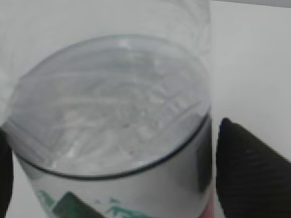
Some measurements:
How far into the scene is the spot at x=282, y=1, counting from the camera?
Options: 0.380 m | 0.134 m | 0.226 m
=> 0.380 m
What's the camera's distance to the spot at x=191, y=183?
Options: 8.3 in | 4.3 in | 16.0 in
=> 4.3 in
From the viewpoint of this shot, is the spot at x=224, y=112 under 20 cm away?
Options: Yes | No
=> No
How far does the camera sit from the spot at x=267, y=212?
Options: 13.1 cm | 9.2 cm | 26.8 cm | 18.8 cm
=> 9.2 cm
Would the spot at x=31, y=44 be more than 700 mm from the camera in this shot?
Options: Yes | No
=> No
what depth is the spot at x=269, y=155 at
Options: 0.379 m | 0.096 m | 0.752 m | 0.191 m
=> 0.096 m
